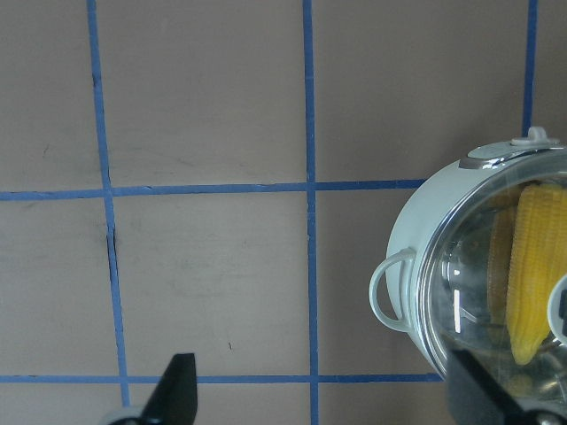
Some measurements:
To line up with the corn seen at (538, 260), the gripper must shift right.
To be level with the corn seen at (538, 260), the gripper must still advance 0.221 metres.
